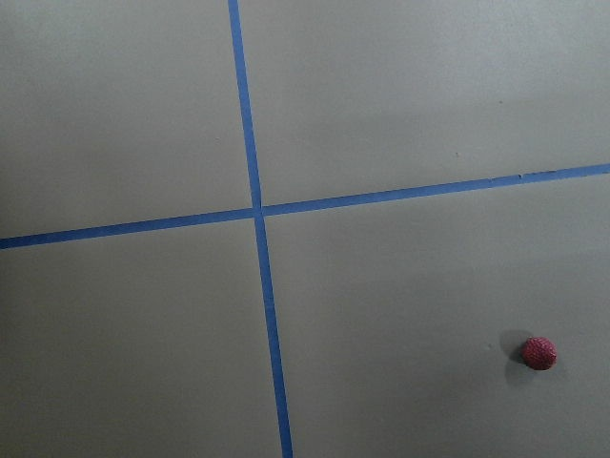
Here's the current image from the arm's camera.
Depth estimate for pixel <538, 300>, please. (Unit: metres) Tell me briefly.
The z-distance from the camera to pixel <538, 300> is 0.435 metres.
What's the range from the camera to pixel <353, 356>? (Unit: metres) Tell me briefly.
The distance from the camera to pixel <353, 356> is 0.426 metres.
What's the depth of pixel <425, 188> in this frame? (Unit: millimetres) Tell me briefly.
Seen from the camera, pixel <425, 188> lies at a depth of 442 millimetres.
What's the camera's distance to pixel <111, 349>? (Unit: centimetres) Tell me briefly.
The distance between the lens and pixel <111, 349> is 42.2 centimetres.
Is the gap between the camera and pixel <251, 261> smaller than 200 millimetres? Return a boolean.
false
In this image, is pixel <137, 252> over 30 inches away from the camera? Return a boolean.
false
